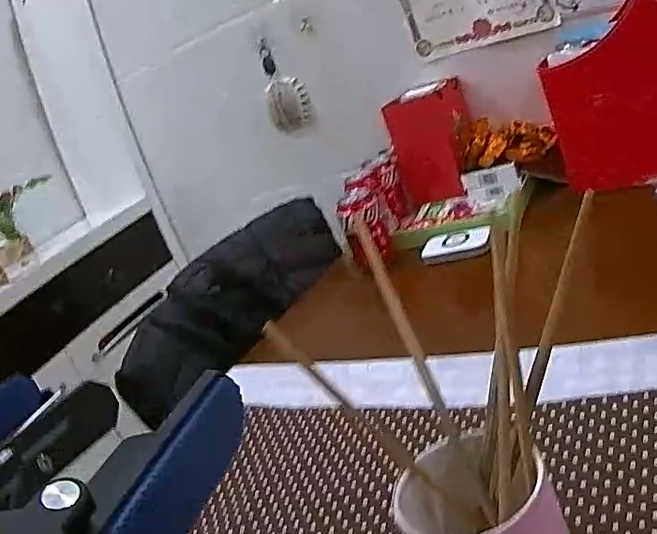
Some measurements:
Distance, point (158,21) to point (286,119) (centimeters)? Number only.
43.0
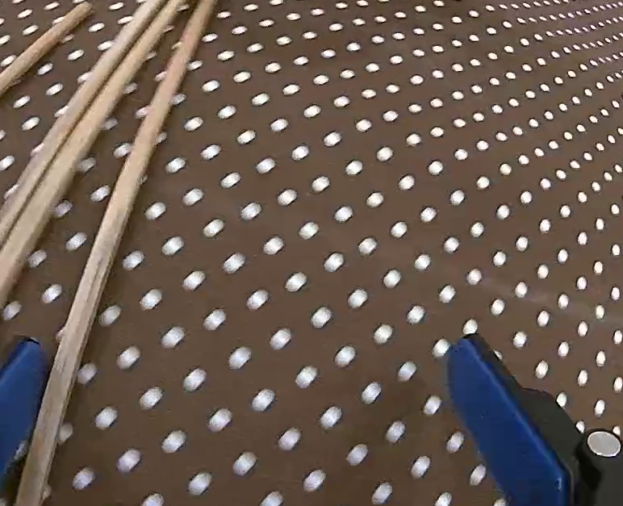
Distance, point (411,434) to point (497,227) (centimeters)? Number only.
7.0
